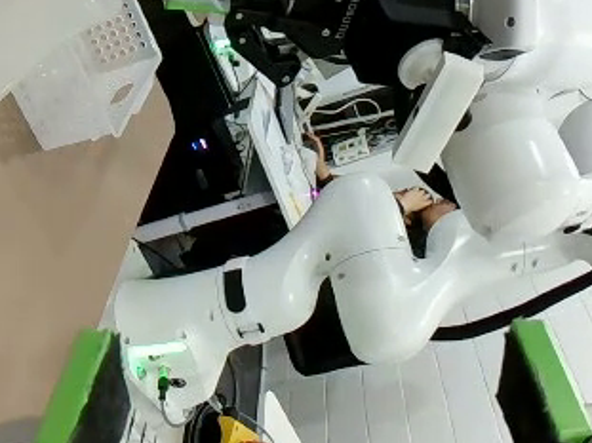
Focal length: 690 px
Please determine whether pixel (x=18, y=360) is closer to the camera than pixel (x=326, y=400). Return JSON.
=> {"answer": true}
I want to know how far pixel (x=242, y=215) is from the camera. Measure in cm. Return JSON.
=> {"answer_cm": 269}
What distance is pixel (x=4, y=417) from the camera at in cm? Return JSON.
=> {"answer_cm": 42}
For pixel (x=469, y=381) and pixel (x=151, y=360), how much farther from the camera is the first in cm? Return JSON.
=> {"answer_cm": 231}
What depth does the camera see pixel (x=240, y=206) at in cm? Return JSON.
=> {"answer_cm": 220}
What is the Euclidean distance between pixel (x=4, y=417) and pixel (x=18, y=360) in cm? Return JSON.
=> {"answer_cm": 5}
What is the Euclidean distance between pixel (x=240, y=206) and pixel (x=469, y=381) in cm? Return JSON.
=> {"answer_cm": 163}
